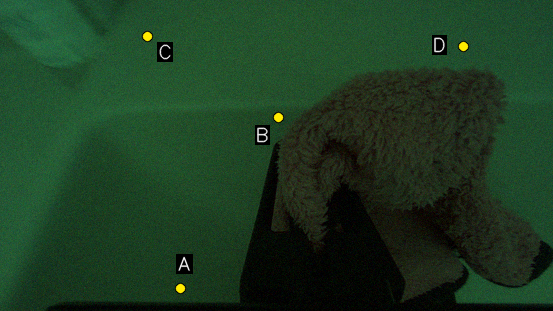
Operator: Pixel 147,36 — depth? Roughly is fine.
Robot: 212 millimeters
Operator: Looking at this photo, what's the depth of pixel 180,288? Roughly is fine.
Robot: 154 millimeters
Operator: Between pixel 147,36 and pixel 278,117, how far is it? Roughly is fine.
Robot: 130 millimeters
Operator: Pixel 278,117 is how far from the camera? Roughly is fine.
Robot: 164 millimeters
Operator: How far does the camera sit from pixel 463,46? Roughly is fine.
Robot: 156 millimeters
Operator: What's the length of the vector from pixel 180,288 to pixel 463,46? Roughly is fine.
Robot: 208 millimeters
